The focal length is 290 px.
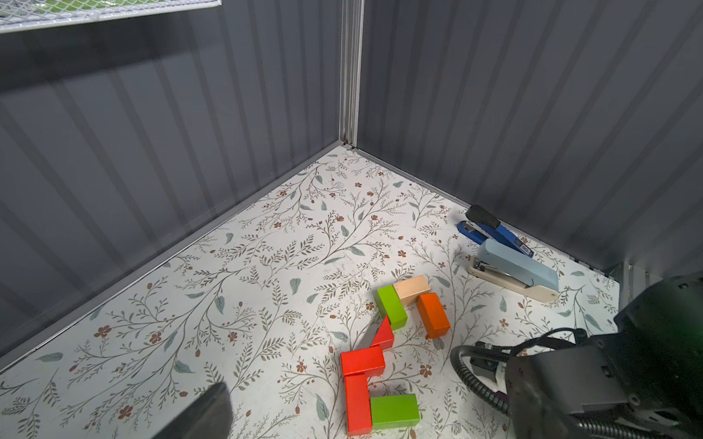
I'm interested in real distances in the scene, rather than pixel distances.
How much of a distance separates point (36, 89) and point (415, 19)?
1.963 feet

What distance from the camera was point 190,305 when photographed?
46.5 cm

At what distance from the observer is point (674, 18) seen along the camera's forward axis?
38.1cm

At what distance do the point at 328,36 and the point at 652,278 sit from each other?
833 millimetres

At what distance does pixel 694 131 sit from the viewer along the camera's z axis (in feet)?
1.360

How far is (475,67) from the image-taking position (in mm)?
569

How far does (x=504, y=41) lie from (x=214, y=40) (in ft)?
1.620

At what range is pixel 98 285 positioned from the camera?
19.38 inches

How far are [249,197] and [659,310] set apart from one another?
639 millimetres

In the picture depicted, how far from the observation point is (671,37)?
15.34 inches

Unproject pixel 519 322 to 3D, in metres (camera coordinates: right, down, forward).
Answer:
(0.288, 0.165, 0.466)

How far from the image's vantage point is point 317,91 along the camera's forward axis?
0.710 meters

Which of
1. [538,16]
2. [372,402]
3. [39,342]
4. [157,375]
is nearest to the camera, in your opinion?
[372,402]

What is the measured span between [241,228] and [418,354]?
1.297 feet

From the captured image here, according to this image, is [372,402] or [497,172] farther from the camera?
[497,172]

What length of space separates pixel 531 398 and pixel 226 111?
58.6 centimetres

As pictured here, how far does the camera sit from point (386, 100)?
2.419ft

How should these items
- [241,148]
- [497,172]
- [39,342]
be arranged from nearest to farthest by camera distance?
[39,342]
[241,148]
[497,172]

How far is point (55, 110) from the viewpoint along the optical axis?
368mm

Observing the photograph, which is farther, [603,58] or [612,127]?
[612,127]

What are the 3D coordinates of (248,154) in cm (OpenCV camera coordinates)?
(-21.4, -12.7, 62.6)

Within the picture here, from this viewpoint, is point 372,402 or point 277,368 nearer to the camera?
point 372,402

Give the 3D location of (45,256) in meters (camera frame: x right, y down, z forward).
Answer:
(-0.418, 0.049, 0.419)
